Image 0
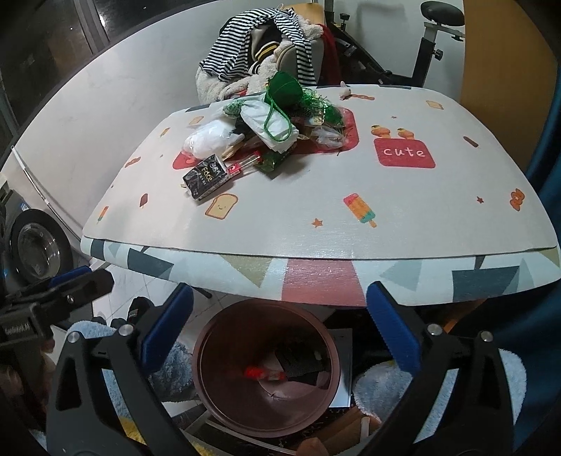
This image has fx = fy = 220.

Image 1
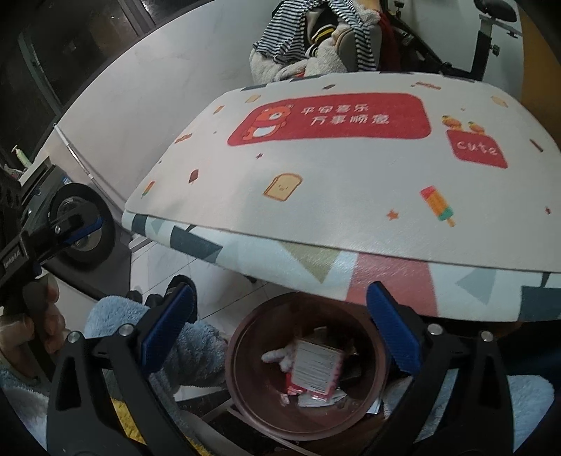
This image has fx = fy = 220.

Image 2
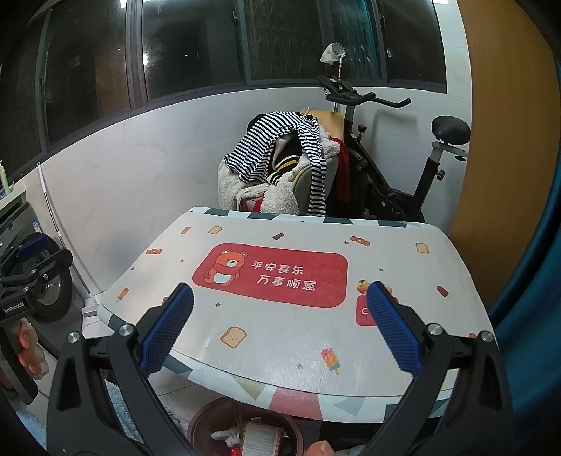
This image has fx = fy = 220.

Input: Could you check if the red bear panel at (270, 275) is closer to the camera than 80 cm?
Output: Yes
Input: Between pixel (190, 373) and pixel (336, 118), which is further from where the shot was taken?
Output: pixel (336, 118)
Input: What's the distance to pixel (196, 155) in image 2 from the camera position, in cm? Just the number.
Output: 114.5
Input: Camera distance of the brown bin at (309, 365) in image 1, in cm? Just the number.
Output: 39.0
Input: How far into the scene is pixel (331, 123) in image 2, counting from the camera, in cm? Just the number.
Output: 101.6
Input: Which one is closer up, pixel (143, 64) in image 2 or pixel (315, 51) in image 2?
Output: pixel (143, 64) in image 2
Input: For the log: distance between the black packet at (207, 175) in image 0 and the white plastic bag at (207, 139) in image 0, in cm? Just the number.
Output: 8.5
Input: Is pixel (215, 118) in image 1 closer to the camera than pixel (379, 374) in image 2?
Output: No
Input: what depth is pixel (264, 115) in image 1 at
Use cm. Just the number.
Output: 43.0
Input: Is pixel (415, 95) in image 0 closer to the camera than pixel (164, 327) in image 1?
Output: No
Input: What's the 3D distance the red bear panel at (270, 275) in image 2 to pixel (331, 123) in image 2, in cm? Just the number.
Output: 87.2
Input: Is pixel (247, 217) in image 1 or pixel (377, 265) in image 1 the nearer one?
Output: pixel (377, 265) in image 1
